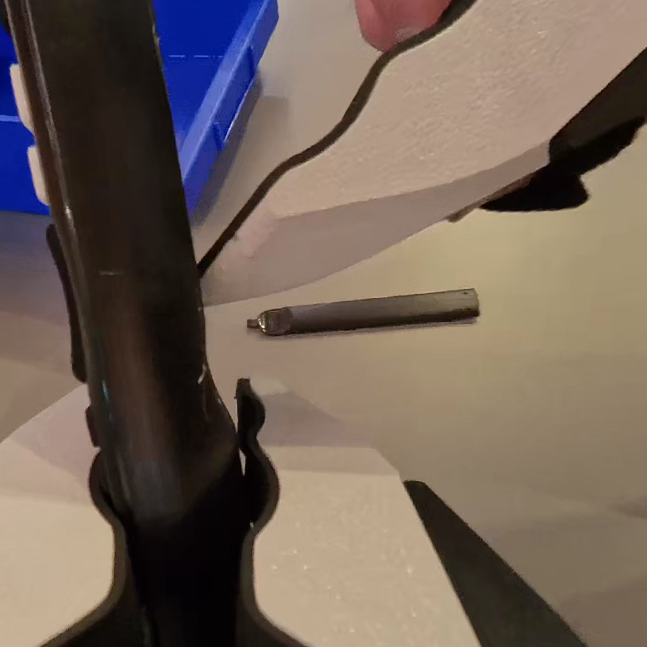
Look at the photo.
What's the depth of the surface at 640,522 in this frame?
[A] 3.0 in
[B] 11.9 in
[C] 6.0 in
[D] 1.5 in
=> B
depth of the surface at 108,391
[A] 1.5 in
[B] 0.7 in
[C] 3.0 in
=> C
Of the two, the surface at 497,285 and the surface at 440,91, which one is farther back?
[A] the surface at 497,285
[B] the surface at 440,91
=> A
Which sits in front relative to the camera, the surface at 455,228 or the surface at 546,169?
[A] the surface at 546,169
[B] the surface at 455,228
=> A
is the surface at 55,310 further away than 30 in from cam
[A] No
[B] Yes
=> A
